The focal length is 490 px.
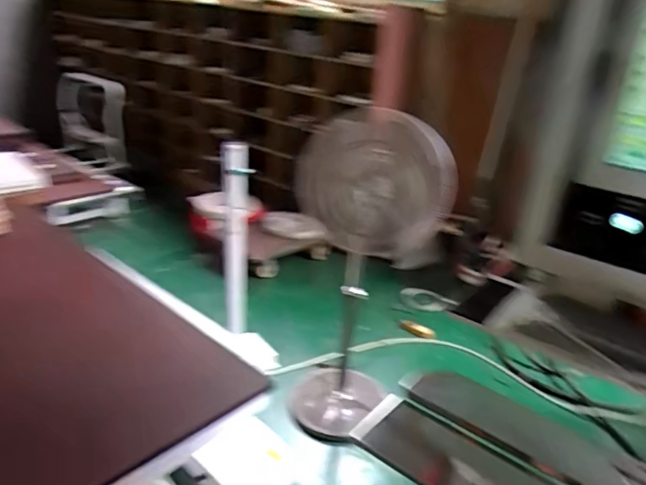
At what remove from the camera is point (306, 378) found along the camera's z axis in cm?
233.4

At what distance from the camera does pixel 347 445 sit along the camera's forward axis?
2.077 meters

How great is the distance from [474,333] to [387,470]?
3.433 ft

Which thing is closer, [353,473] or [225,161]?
[353,473]

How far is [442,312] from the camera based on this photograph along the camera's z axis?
2.844 m

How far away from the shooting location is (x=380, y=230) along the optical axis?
172.1 cm

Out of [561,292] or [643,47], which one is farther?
[561,292]

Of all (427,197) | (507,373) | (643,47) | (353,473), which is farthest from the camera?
(507,373)

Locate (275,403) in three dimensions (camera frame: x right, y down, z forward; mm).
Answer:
(-211, 725, 2207)

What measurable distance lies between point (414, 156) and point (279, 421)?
131.2cm

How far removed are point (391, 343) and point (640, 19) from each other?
2.021 m

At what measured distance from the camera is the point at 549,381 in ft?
7.730

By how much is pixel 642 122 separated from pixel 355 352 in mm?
1950

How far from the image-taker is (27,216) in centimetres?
164.8

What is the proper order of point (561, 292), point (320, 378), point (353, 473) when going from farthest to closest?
point (320, 378) > point (353, 473) > point (561, 292)

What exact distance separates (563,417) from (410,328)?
0.904 m

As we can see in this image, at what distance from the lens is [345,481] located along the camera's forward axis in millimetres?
1811

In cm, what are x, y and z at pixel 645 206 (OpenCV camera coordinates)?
(55.8, -6.3, 81.9)

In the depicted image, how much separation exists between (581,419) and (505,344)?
496mm

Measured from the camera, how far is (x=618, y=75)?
32.25 inches

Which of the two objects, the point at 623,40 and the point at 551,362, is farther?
the point at 551,362

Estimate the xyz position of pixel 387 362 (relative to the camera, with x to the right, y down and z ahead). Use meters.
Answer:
(0.344, 0.637, 2.569)

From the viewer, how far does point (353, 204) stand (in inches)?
68.47
